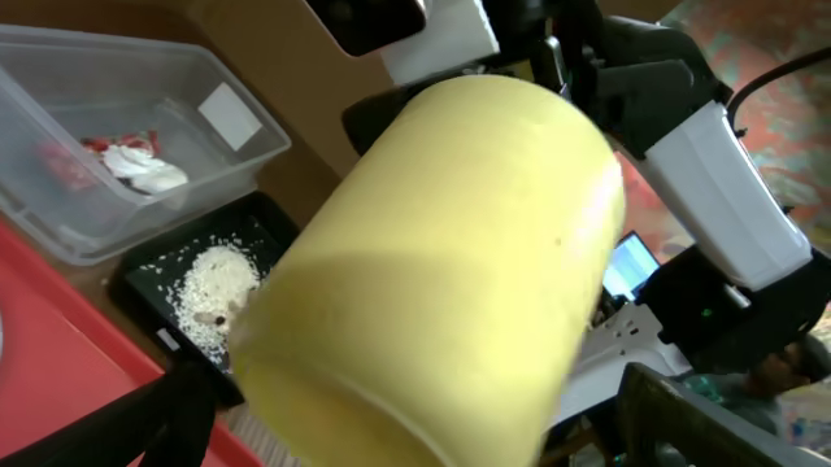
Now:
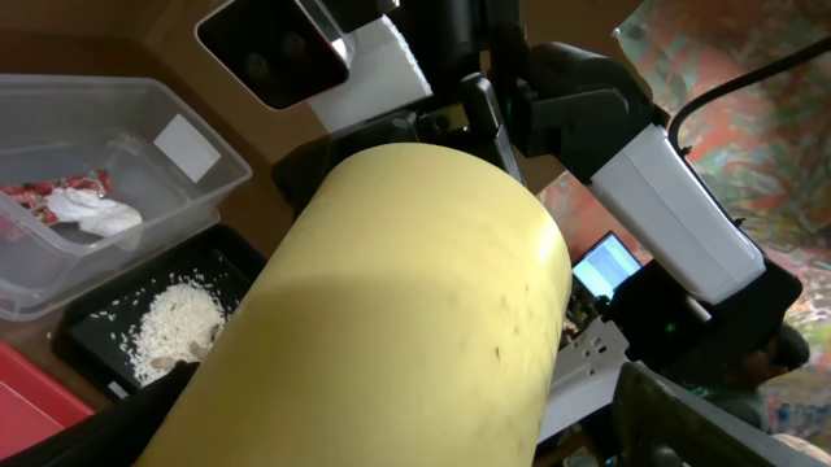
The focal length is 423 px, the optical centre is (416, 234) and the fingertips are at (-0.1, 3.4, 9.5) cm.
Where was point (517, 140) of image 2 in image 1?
[579, 103]
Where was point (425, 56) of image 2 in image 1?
[495, 18]
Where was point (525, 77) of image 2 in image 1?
[592, 43]
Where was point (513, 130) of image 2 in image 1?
[575, 96]
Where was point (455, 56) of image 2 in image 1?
[524, 20]
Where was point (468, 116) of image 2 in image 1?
[534, 72]
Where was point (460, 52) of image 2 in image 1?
[530, 17]
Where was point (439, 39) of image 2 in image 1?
[511, 3]
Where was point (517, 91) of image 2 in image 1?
[583, 58]
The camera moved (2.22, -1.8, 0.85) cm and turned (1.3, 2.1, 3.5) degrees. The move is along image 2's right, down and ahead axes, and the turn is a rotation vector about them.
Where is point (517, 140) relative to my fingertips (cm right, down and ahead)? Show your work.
In image 1: (579, 103)
Lens distortion: small
Without the rotation = (579, 103) rotated by (-1.3, -2.1, -3.5) degrees = (553, 106)
Parallax in x = 553 - 517 = 36 px
Pixels from centre = 553 - 416 = 137 px
Depth = (focal length * move right - pixels from centre * move ahead) / parallax = (423 * 2.22 - 137 * 0.85) / 36 = (939.06 - 116.45) / 36 = 822.61 / 36 = 22.9 cm
Right of the camera = (x - centre x) * depth / focal length = (517 - 416) * 22.9 / 423 = 5.5 cm
Down from the camera = (y - centre y) * depth / focal length = (140 - 234) * 22.9 / 423 = -5.1 cm
From the fingertips = (right, down, depth) - fingertips = (5.5, -5.1, 22.9) - (-0.1, 3.4, 9.5) = (5.6, -8.5, 13.4) cm
Between the fingers? no
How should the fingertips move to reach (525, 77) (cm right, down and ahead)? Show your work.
In image 1: (592, 43)
Lens distortion: small
Without the rotation = (592, 43) rotated by (-1.3, -2.1, -3.5) degrees = (561, 47)
Parallax in x = 561 - 525 = 36 px
Pixels from centre = 561 - 416 = 145 px
Depth = (focal length * move right - pixels from centre * move ahead) / parallax = (423 * 2.22 - 145 * 0.85) / 36 = (939.06 - 123.25) / 36 = 815.81 / 36 = 22.7 cm
Right of the camera = (x - centre x) * depth / focal length = (525 - 416) * 22.7 / 423 = 5.8 cm
Down from the camera = (y - centre y) * depth / focal length = (77 - 234) * 22.7 / 423 = -8.4 cm
From the fingertips = (right, down, depth) - fingertips = (5.8, -8.4, 22.7) - (-0.1, 3.4, 9.5) = (5.9, -11.8, 13.2) cm
Between the fingers? no
